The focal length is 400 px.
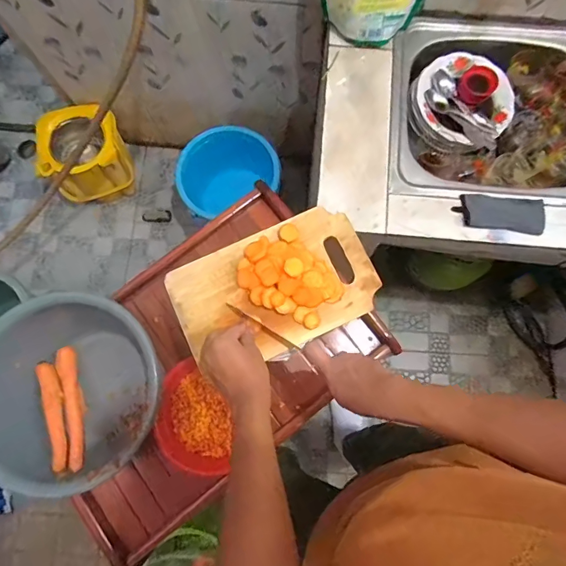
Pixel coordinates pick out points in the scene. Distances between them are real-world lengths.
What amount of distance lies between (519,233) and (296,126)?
83.5cm

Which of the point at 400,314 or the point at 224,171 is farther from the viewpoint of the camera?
the point at 400,314

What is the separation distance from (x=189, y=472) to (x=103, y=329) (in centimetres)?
32.3

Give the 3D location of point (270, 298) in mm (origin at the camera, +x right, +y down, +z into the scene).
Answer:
(-19, 22, 588)

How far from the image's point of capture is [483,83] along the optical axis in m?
0.846

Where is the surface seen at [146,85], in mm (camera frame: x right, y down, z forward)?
(-405, -588, 1202)

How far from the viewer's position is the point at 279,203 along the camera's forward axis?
2.715 feet

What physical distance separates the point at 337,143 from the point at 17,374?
70.1 cm

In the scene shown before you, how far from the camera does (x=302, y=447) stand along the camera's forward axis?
1.330m

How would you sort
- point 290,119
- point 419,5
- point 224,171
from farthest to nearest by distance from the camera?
point 290,119
point 224,171
point 419,5

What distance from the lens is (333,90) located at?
77.6 cm

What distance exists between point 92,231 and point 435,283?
125.4 cm

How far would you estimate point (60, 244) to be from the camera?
4.782ft

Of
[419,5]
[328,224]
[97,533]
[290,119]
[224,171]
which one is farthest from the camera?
[290,119]

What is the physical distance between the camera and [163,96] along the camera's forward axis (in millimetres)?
1263

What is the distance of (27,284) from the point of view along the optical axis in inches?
55.09

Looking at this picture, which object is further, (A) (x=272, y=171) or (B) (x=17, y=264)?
(B) (x=17, y=264)

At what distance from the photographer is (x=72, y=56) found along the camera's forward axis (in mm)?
1080

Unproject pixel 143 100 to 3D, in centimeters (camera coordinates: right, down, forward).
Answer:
(-44.4, -58.0, 128.5)

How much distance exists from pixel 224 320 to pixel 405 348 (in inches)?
38.45

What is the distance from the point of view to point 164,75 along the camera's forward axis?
3.705 feet

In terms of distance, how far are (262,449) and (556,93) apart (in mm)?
916
